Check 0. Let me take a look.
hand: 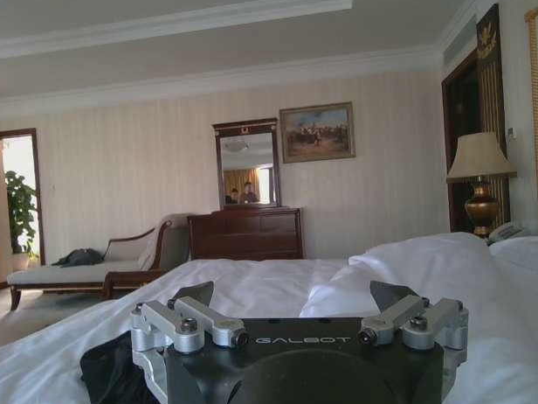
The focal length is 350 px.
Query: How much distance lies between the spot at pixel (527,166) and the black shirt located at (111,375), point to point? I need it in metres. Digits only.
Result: 2.54
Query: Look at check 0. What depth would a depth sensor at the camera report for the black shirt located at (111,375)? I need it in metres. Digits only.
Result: 0.60
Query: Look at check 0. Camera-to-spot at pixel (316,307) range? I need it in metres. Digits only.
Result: 0.38
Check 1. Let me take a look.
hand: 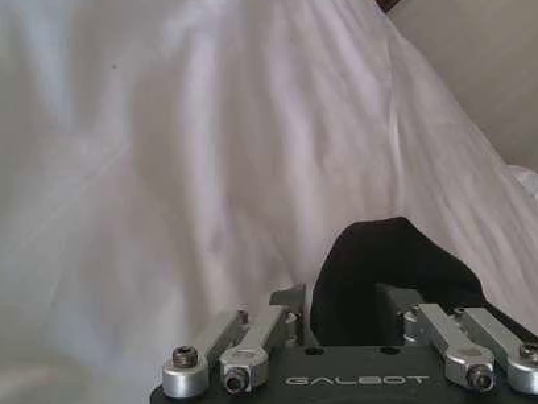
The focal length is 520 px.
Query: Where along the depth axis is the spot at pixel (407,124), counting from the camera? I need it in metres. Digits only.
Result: 0.57
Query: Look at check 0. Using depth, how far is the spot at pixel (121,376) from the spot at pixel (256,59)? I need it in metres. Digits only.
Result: 3.58
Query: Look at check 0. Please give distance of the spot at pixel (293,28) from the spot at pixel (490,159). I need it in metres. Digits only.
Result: 1.95
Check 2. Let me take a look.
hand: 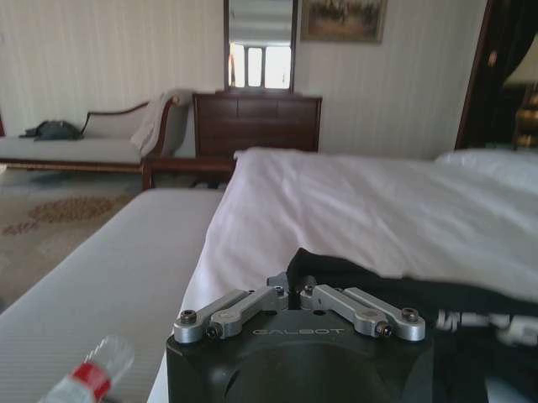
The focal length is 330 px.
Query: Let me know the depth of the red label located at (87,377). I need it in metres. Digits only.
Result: 0.48
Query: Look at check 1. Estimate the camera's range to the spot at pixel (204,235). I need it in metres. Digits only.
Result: 0.20
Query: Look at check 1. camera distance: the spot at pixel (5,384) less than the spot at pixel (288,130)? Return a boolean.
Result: True
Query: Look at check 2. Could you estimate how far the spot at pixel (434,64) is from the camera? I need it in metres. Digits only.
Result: 3.30
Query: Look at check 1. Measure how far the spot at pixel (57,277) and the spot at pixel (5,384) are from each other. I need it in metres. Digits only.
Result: 0.03
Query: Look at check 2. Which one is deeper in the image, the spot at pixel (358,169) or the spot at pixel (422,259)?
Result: spot at pixel (358,169)
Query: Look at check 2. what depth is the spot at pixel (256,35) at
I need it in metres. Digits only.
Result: 3.16
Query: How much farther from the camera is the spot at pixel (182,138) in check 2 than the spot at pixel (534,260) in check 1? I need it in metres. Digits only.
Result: 2.44
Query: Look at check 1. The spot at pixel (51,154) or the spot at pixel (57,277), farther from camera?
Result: spot at pixel (51,154)
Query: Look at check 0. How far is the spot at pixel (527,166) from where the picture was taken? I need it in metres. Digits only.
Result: 2.16
